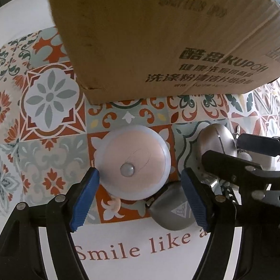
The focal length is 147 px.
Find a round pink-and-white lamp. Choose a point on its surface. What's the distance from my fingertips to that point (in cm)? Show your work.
Where the fingertips would meet: at (139, 170), depth ≈ 13.1 cm
Round pink-and-white lamp: at (132, 162), depth ≈ 11.8 cm
Ahead = object depth - fingertip depth = 11.8 - 13.1 = -1.3 cm
Right of the fingertips ≈ -0.6 cm
Down from the fingertips ≈ -1.0 cm
Total distance = √(ahead² + right² + down²) = √((-1.3)² + (-0.6)² + (-1.0)²) = 1.7 cm
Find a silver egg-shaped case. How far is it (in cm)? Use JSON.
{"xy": [215, 142], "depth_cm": 14.2}
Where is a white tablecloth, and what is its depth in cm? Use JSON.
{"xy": [118, 251], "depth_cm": 13.0}
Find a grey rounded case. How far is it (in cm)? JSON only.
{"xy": [171, 211], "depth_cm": 12.2}
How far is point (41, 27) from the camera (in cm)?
16.5
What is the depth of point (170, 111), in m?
0.168
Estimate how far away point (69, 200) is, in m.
0.073
